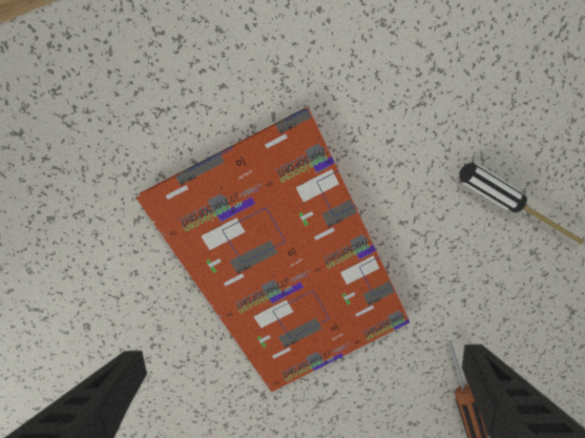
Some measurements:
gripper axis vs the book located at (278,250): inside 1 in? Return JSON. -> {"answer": false}
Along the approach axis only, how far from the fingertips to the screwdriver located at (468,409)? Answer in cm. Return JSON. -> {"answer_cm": 21.0}
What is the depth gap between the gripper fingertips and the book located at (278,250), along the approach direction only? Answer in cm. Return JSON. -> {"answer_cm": 19.5}
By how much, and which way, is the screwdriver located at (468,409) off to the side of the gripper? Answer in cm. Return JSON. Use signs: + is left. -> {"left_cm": -14.0}
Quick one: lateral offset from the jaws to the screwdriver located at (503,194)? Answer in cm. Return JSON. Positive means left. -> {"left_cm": -14.5}
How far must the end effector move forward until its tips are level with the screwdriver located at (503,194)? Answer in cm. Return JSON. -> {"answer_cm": 21.9}
